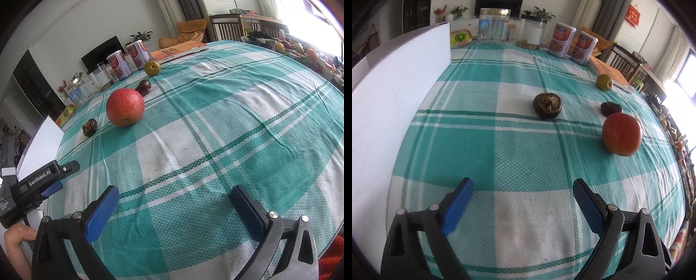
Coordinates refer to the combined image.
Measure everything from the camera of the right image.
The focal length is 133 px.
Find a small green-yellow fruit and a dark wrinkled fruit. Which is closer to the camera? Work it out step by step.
Small green-yellow fruit: at (604, 82), depth ≈ 26.9 cm
Dark wrinkled fruit: at (547, 105), depth ≈ 16.5 cm
Compare the depths: 16.5 < 26.9
Closer: dark wrinkled fruit
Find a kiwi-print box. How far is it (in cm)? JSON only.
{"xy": [461, 38], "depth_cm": 25.9}
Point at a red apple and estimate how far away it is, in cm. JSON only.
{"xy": [622, 135], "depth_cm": 13.7}
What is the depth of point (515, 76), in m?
0.225
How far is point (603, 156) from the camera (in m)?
0.167
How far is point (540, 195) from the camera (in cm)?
12.2
